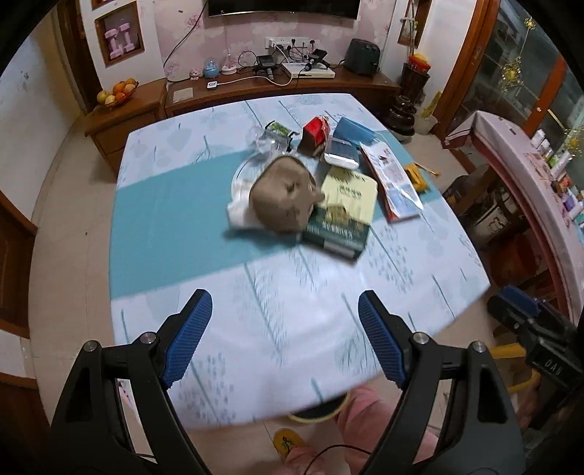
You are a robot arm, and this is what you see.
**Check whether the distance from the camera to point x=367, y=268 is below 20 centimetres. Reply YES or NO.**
NO

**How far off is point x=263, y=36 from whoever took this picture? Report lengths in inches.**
About 45.3 inches

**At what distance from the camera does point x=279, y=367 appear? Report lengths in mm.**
About 244 millimetres

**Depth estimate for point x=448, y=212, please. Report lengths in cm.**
About 38.7 centimetres

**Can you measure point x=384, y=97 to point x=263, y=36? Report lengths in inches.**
About 42.3 inches

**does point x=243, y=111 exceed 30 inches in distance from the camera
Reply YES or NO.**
NO

